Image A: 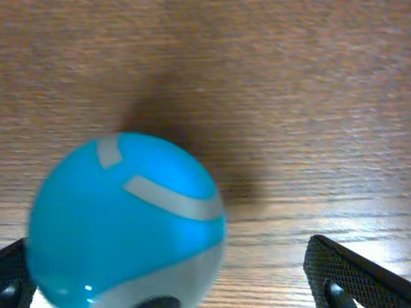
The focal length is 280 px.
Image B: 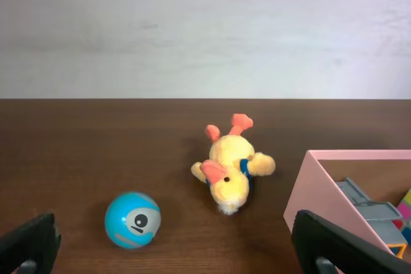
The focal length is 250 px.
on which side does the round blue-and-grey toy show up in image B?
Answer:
Left.
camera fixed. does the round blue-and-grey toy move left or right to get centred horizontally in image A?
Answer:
Right.
